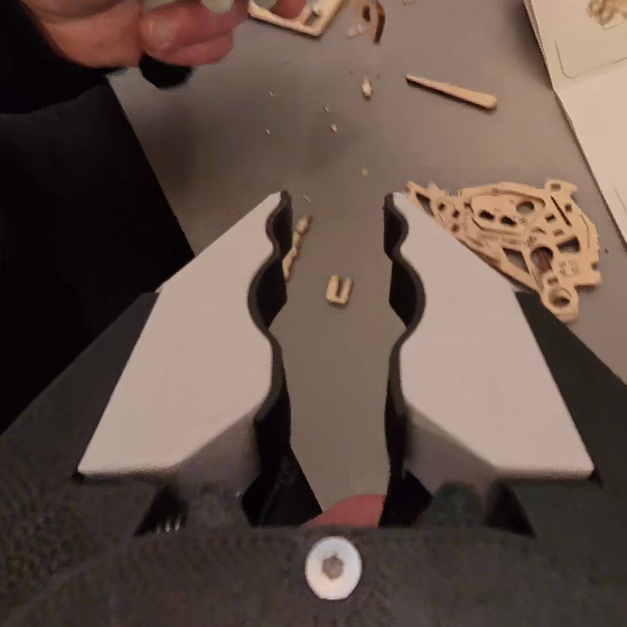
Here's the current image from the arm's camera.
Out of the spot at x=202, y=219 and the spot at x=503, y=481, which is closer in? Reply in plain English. The closer one is the spot at x=503, y=481.
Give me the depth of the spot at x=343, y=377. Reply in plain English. The spot at x=343, y=377 sits about 23 centimetres away.
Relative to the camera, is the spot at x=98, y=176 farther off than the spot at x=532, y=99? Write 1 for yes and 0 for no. 1
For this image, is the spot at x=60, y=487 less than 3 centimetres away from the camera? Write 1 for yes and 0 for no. 0
